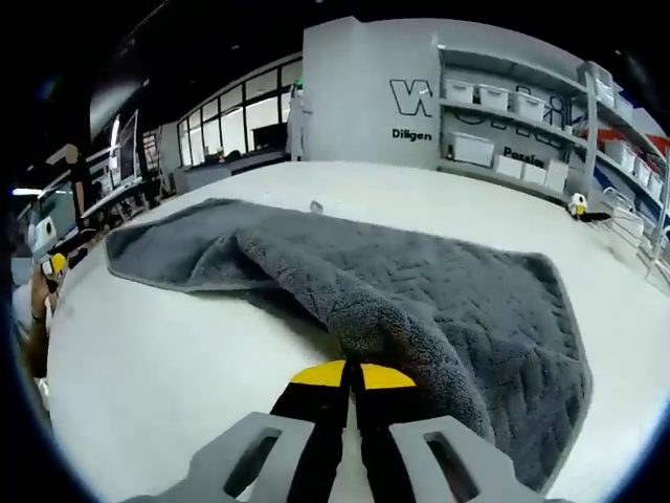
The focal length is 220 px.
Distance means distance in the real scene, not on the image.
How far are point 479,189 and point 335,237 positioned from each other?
0.56 meters

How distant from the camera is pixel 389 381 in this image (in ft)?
0.27

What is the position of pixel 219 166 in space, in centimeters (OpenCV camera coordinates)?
(-138.1, -103.9, 195.5)

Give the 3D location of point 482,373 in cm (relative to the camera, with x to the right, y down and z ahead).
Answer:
(8.6, 7.1, 10.8)

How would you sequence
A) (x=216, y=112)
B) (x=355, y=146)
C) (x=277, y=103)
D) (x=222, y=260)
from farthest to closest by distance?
(x=216, y=112)
(x=277, y=103)
(x=355, y=146)
(x=222, y=260)

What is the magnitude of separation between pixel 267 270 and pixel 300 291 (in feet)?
0.11

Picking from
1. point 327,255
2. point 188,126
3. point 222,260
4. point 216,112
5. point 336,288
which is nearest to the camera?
point 336,288

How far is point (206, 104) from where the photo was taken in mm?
3775

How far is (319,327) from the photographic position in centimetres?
16.1

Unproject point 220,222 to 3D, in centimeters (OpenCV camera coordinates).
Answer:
(-21.9, -6.8, 33.7)

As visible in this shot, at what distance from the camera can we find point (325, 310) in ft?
0.43

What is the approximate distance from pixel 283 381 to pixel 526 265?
27.9 centimetres

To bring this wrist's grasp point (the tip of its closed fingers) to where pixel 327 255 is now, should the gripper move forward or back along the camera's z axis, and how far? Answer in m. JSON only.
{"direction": "forward", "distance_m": 0.106}

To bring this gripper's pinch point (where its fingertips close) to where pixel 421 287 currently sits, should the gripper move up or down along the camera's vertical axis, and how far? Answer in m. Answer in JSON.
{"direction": "up", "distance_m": 0.033}

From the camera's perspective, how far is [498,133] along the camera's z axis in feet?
5.42

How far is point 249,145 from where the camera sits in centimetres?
387.2

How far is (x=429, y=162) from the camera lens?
2210mm

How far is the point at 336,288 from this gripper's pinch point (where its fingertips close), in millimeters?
44

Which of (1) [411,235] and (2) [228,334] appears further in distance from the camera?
(1) [411,235]

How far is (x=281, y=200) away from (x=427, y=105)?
2.39 meters

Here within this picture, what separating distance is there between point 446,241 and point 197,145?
274.74 inches

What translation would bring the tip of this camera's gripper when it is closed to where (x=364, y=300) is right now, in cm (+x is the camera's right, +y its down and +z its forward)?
(-0.1, -3.4, -0.6)

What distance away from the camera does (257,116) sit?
11.322 ft

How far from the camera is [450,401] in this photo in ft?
0.26

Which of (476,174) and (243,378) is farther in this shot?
(476,174)

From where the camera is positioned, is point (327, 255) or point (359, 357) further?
point (327, 255)

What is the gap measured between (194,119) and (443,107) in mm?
6321
